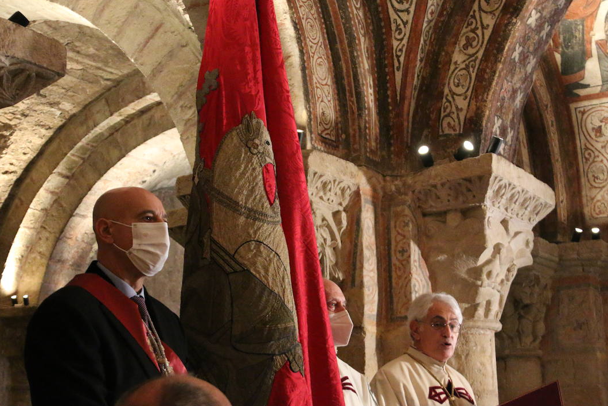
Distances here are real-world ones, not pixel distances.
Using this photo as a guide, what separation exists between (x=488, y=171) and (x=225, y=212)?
2624 millimetres

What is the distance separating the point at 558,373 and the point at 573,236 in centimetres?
115

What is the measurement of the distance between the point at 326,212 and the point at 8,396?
5049mm

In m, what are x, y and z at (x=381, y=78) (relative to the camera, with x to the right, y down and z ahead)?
(0.48, -0.77, 4.99)

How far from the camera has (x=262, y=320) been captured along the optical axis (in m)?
2.22

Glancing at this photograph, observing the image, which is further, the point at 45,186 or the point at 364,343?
the point at 45,186

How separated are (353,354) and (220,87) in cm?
241

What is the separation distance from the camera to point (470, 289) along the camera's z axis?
15.5 feet

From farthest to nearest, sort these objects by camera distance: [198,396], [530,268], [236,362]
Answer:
[530,268], [236,362], [198,396]

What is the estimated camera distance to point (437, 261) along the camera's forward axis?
4793 millimetres

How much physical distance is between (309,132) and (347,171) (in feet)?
1.02

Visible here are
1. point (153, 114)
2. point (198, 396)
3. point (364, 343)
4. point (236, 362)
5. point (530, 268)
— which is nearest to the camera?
point (198, 396)

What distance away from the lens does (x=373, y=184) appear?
4.80 metres

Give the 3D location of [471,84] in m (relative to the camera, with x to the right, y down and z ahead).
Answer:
(1.00, -0.71, 4.88)

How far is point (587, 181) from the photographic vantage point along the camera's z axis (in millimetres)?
7002

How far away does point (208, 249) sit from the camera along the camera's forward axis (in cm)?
229

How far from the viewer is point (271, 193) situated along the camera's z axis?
2.37 metres

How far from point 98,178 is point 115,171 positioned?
0.18 meters

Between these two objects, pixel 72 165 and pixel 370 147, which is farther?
pixel 72 165

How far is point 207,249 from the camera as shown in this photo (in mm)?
2294

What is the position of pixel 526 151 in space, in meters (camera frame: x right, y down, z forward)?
(1.94, -0.45, 7.09)

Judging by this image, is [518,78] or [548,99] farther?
[548,99]

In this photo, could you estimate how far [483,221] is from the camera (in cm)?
470
